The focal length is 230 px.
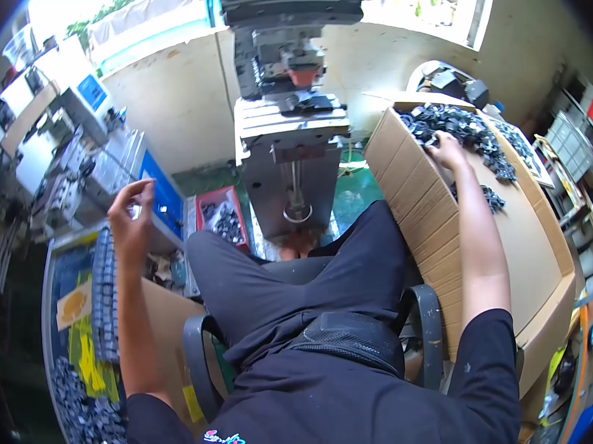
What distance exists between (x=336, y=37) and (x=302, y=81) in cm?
90.1

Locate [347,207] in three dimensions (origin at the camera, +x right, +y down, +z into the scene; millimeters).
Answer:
(307, -88, 1367)

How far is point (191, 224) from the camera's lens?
122.1 centimetres

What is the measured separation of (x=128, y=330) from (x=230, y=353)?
246mm

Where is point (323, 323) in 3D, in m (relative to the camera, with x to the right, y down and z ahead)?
(0.051, 0.187, 0.393)

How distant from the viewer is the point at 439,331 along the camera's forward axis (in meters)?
0.380

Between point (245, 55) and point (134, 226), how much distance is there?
0.546 m

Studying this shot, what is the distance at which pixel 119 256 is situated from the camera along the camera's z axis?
250 mm

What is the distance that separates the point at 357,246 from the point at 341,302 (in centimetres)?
14.8

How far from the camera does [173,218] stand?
0.991m

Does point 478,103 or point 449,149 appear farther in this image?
point 478,103

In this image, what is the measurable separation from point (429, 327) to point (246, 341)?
397mm

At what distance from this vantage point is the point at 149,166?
832 mm

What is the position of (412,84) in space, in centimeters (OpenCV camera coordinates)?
(73.8, -88.5, 112.5)

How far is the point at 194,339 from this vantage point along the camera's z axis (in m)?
0.409

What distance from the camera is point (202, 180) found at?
1.486 metres

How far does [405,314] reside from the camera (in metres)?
0.541

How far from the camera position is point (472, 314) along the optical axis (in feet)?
0.726

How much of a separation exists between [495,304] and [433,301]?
0.233 m
